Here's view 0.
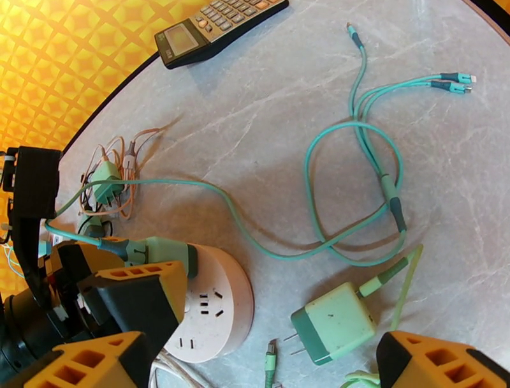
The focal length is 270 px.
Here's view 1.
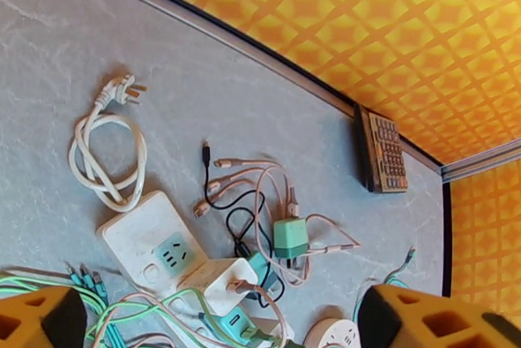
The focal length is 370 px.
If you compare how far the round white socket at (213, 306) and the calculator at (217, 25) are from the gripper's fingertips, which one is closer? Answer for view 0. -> the round white socket
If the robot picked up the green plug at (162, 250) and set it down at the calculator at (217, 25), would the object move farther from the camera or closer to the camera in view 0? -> farther
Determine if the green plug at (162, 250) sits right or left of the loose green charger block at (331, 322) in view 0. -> left
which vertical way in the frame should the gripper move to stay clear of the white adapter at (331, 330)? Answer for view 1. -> up
